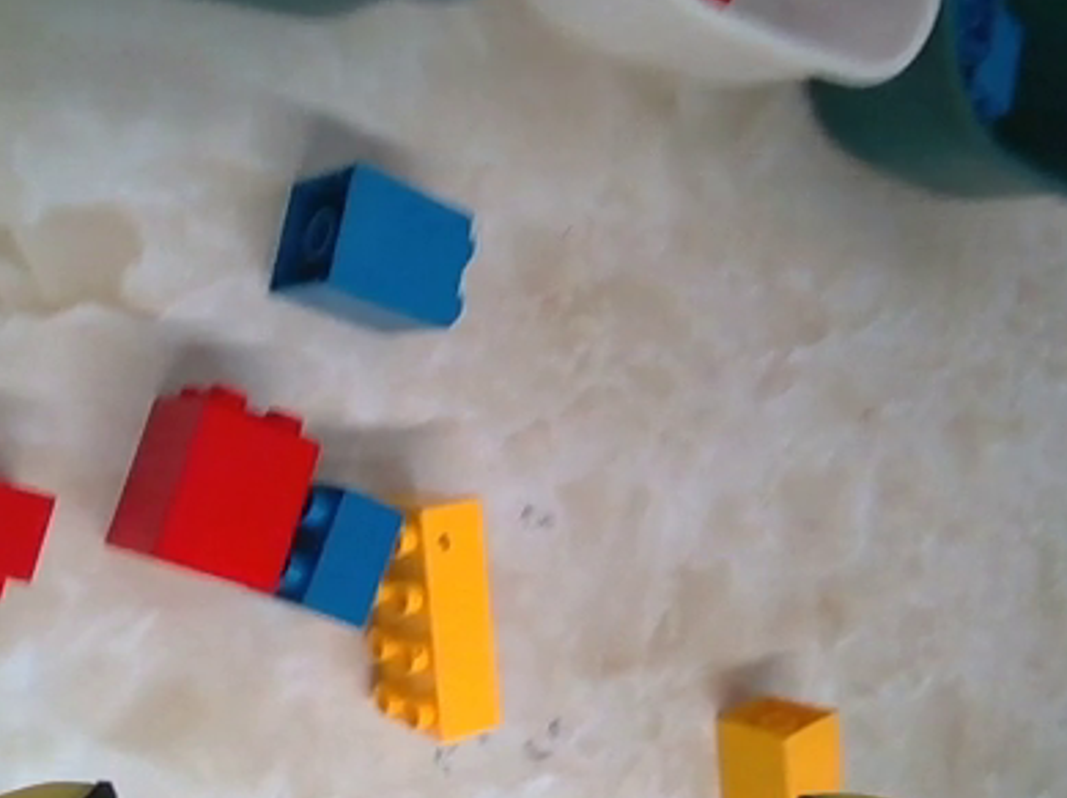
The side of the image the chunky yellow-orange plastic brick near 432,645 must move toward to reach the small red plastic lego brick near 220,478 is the left.
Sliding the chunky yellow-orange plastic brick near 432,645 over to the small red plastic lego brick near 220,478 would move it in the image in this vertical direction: up.
